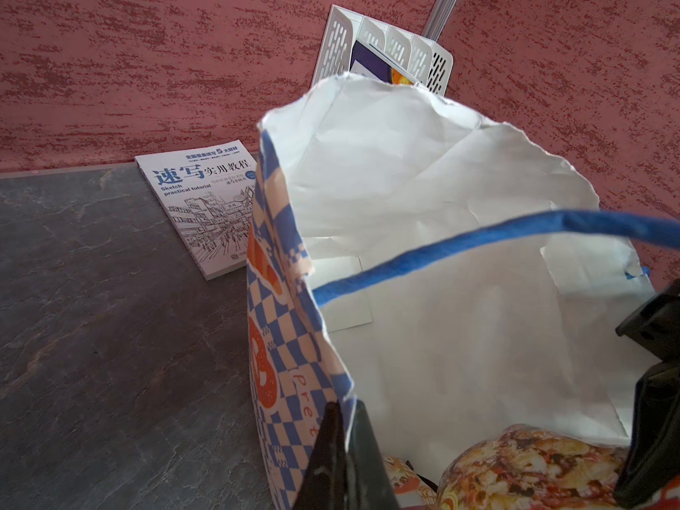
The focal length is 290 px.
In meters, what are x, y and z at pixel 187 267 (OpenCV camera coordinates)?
(-0.218, 0.017, 0.416)

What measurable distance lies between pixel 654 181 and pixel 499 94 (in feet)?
1.133

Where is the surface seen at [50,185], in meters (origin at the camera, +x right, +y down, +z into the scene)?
(-0.417, -0.095, 0.419)

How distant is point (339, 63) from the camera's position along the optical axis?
0.577 m

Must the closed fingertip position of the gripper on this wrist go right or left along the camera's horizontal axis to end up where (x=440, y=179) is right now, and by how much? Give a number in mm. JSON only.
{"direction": "right", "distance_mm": 64}

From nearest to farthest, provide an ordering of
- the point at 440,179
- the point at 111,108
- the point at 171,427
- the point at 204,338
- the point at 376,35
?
1. the point at 440,179
2. the point at 171,427
3. the point at 204,338
4. the point at 111,108
5. the point at 376,35

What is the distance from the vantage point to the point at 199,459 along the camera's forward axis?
11.54 inches

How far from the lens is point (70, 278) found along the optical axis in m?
0.355

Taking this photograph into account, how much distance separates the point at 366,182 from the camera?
0.580 feet

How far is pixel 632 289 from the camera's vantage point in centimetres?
18.5

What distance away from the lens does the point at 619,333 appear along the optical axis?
0.607 feet

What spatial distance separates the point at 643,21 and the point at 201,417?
2.922ft

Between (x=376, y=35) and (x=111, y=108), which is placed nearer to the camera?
(x=111, y=108)

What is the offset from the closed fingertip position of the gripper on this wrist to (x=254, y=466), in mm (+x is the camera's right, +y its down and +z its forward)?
(-92, 159, 209)

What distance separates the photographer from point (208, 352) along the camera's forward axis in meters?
0.356

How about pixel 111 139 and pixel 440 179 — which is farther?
pixel 111 139

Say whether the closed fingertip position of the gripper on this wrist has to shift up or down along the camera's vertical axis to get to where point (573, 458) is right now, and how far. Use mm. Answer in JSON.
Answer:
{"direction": "down", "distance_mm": 61}

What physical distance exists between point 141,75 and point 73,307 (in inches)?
13.16

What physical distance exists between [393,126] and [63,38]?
0.485 meters

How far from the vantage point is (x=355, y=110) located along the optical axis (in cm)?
12.6

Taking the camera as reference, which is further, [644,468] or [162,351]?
[162,351]

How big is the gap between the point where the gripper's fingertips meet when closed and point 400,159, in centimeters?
12.5

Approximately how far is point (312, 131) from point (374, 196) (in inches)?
3.07

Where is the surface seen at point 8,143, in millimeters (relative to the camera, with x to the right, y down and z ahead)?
(-465, -148, 410)

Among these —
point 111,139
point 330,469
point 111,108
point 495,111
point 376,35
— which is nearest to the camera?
point 330,469

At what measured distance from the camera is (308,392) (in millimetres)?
109

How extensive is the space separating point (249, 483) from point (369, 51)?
0.656m
